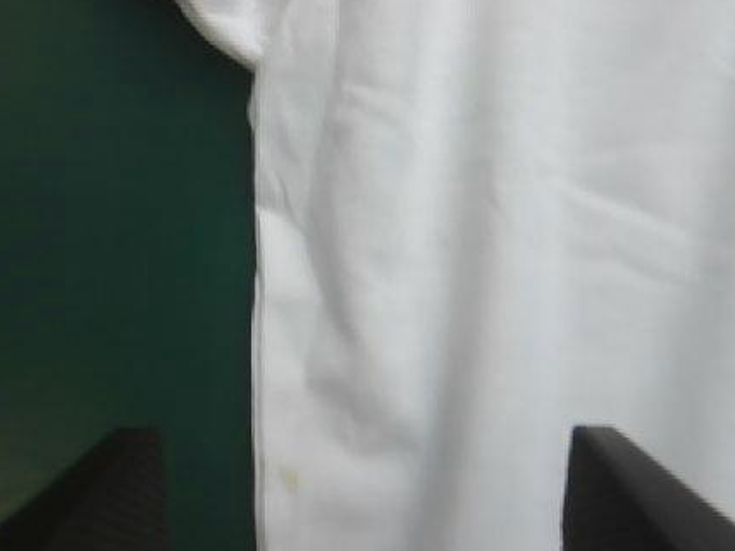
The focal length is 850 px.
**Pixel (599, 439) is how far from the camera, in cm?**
11.0cm

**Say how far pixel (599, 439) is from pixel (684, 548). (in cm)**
2.6cm

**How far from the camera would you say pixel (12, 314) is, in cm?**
21.7cm

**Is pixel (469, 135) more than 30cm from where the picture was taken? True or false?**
false

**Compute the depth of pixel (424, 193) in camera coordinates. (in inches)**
8.6in

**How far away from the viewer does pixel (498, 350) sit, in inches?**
8.4in

